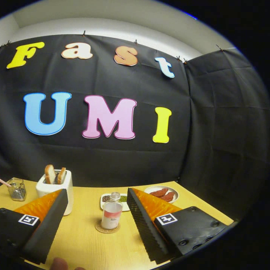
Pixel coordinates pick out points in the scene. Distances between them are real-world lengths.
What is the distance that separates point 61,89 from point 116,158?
2.058ft

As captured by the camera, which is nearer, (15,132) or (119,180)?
(15,132)

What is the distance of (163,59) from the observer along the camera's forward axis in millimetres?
1039

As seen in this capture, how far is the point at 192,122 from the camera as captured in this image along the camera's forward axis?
1.139 metres

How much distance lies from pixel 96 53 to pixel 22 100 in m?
0.677

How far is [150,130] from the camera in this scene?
910 mm

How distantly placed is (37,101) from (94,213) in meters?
0.778

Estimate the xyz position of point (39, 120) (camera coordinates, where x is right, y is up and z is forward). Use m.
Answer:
(-0.550, 0.108, 0.560)

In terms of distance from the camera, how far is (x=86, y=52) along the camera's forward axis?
0.695m

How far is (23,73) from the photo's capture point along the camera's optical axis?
476mm

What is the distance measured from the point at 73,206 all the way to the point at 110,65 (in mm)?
1045

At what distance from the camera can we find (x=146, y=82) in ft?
2.987

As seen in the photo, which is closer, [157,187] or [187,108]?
[157,187]

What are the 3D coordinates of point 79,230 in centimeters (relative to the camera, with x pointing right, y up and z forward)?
(-15.6, -37.9, 26.6)

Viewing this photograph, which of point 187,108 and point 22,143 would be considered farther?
point 187,108

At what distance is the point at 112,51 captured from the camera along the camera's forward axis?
2.589 feet

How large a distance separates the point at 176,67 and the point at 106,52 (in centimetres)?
79.2

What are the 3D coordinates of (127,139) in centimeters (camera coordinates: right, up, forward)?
(-4.8, -3.6, 82.2)

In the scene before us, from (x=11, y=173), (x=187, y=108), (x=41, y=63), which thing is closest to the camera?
(x=11, y=173)

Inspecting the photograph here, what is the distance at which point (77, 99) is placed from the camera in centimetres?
67.1

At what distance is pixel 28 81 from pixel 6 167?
0.692 meters

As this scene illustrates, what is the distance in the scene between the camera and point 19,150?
0.490m

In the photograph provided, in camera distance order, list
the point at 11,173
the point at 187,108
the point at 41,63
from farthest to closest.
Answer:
the point at 187,108, the point at 41,63, the point at 11,173
